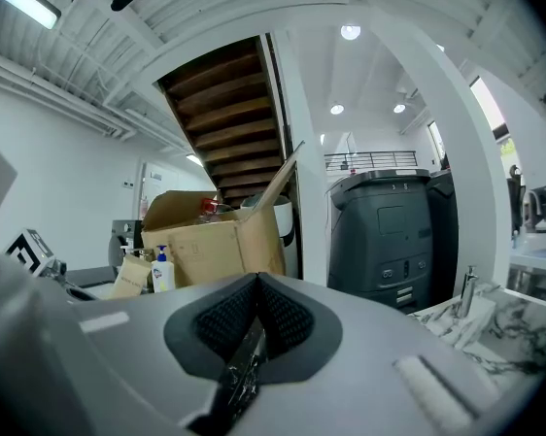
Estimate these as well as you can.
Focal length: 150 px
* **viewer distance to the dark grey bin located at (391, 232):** 60.6 cm
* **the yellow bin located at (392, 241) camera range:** not visible
